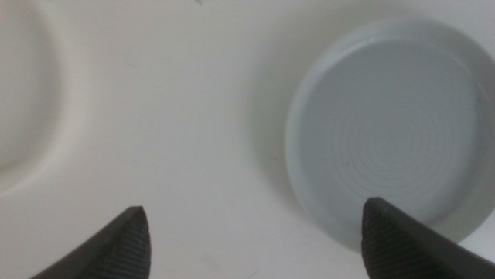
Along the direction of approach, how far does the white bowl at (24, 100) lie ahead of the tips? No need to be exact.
The white bowl at (24, 100) is 0.17 meters ahead.
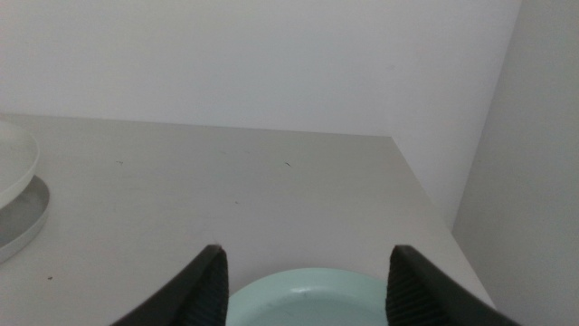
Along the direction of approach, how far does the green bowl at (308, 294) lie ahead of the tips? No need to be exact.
The green bowl at (308, 294) is 0.17 meters ahead.
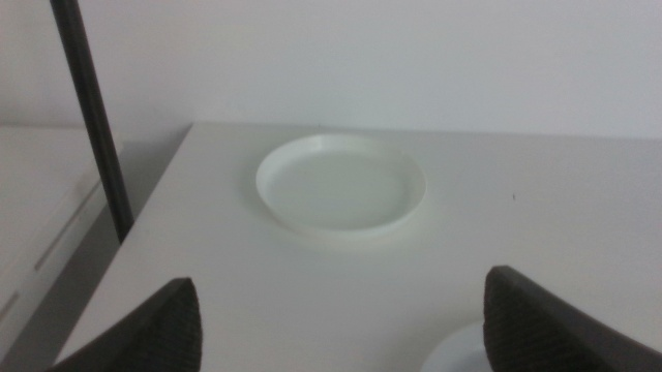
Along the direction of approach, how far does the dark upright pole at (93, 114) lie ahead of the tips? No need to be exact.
The dark upright pole at (93, 114) is 0.30 meters ahead.
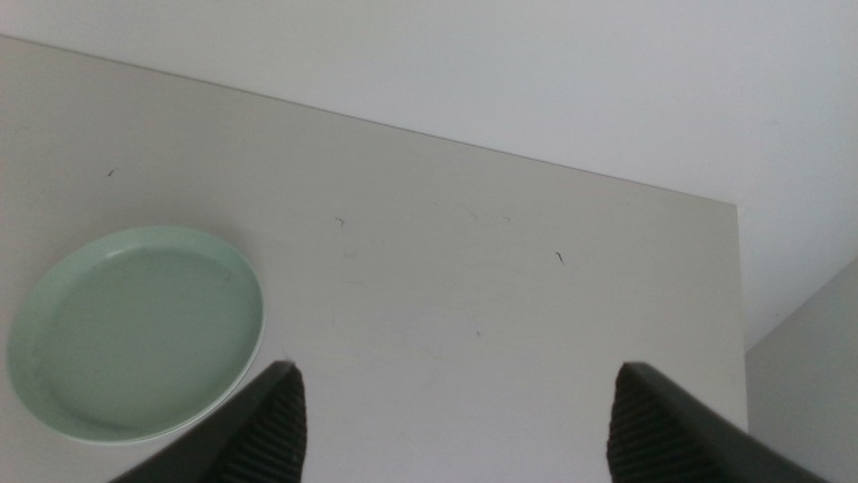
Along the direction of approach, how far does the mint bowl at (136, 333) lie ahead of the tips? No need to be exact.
The mint bowl at (136, 333) is 0.33 meters ahead.
